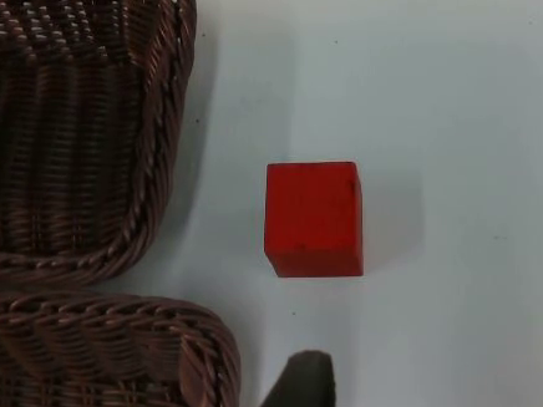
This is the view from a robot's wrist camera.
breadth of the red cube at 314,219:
0.05 metres
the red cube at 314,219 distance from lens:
0.39 metres
